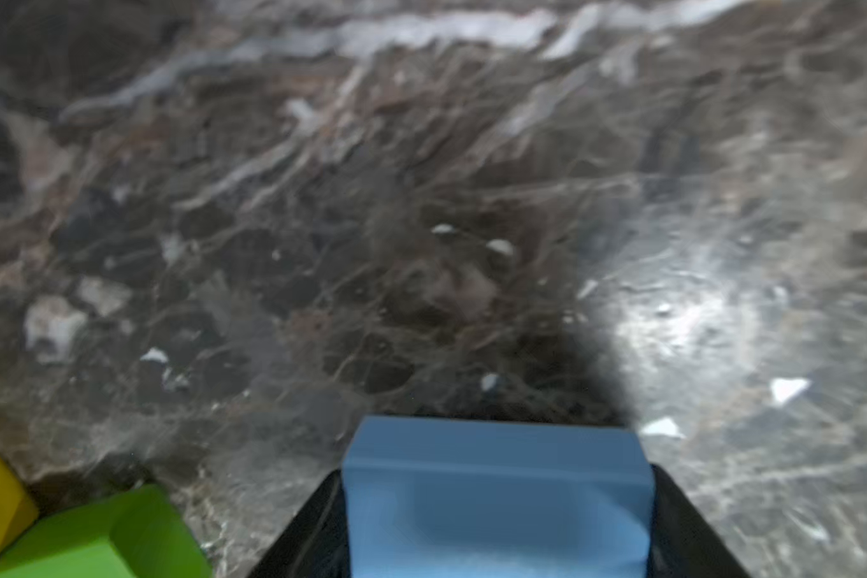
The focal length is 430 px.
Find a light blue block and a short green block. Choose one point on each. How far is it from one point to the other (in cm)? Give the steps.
Light blue block: at (494, 507), depth ~ 7.8 cm
Short green block: at (107, 568), depth ~ 9.3 cm
Offset in the image plane ~ 8.6 cm
Depth offset = 9.3 - 7.8 = 1.5 cm
Distance = sqrt(offset in the image plane**2 + depth offset**2) = sqrt(8.6**2 + 1.5**2) = 8.7 cm
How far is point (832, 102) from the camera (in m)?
0.079
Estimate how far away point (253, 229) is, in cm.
8.7
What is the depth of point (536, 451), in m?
0.081
